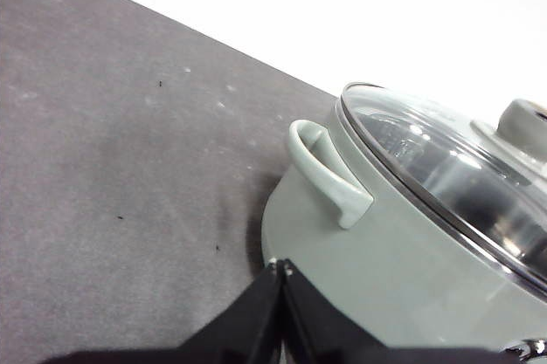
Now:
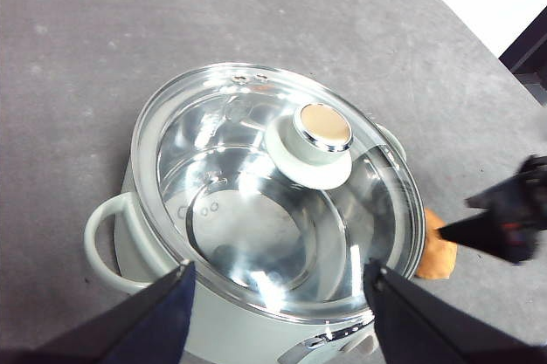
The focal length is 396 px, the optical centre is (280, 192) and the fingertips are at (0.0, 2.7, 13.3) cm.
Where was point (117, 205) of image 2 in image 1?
[312, 132]
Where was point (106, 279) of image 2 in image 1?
[316, 177]
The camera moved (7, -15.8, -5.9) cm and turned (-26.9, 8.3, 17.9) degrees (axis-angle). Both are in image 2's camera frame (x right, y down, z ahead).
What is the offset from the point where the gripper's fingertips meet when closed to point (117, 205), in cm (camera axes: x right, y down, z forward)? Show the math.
Match in image 1: (312, 132)
Lens distortion: small
Without the rotation = (312, 132) rotated by (26.9, -8.3, -17.9) degrees = (197, -87)
Shift in y = -87 − 205 = -292 px
Pixels from centre = -87 − 192 = -279 px
Depth = (focal length × move down − pixels from centre × move ahead) / shift = (396 × (-15.8) − (-279) × (-5.9)) / (-292) = (-6256.8 − 1646.1) / (-292) = -7902.9 / (-292) = 27.1 cm
Right of the camera = (x − centre x) × depth / focal length = (117 − 280) × 27.1 / 396 = -11.2 cm
Down from the camera = (y − centre y) × depth / focal length = (205 − 192) × 27.1 / 396 = 0.9 cm
From the fingertips = (right, down, depth) − fingertips = (-11.2, 0.9, 27.1) − (0.0, 2.7, 13.3) = (-11.2, -1.8, 13.8) cm
Would closing now pinch that exact spot? no
